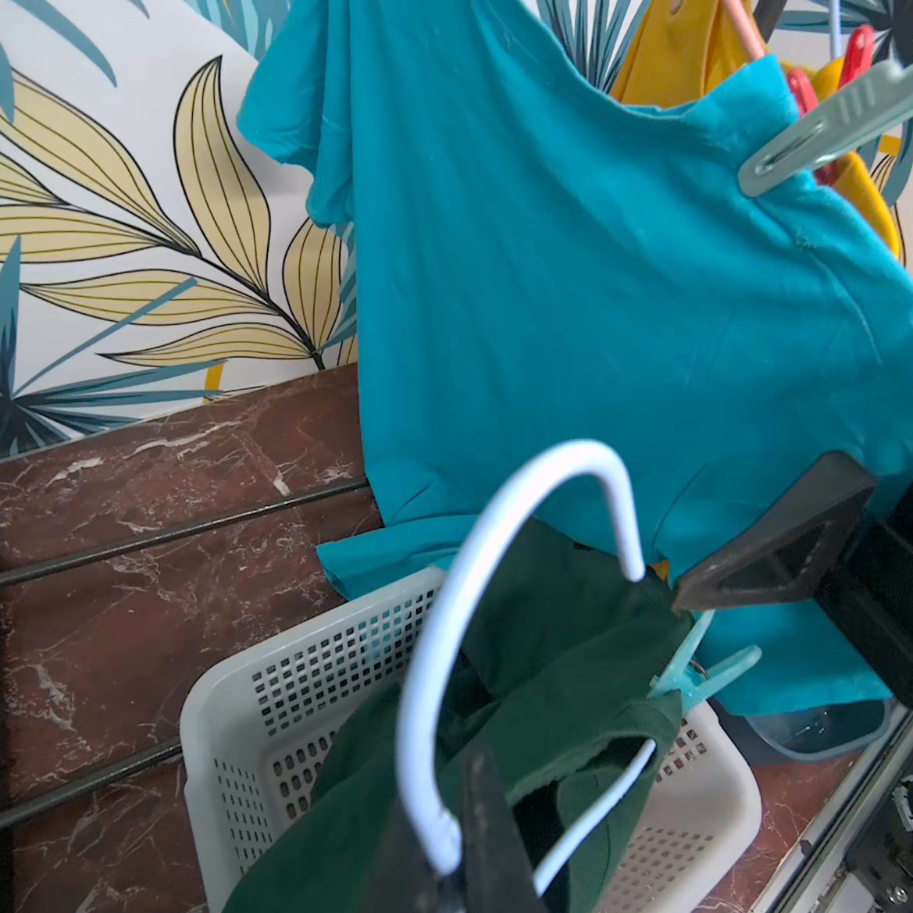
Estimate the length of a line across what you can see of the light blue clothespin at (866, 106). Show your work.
Real size ~ 1.8 cm
Edge pixels: (849, 83), (885, 131)
Size in the image = sqrt((885 - 849)**2 + (131 - 83)**2) = 60 px
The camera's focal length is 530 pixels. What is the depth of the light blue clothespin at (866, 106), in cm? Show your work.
Distance from the camera = focal length * real size / size in the image = 530 * 1.8 / 60 = 15.9 cm
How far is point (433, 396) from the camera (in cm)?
48.6
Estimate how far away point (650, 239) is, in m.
0.246
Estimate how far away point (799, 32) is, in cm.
63.5
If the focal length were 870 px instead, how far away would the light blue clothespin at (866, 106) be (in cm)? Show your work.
Distance from the camera = focal length * real size / size in the image = 870 * 1.8 / 60 = 26.1 cm
